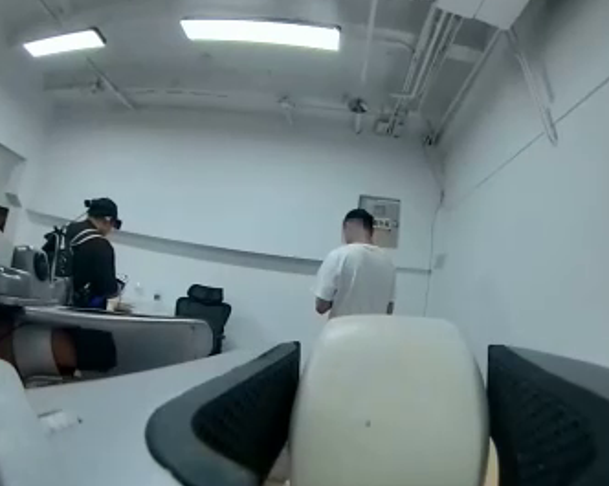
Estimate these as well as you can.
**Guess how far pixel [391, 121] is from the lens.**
Around 2.461 m.

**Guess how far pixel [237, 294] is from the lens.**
Around 2.698 m.

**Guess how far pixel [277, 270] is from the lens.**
Around 2.677 m.

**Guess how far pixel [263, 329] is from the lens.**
Around 2.615 m.

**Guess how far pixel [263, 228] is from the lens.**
Around 2.711 m.

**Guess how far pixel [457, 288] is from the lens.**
Around 1.930 m.

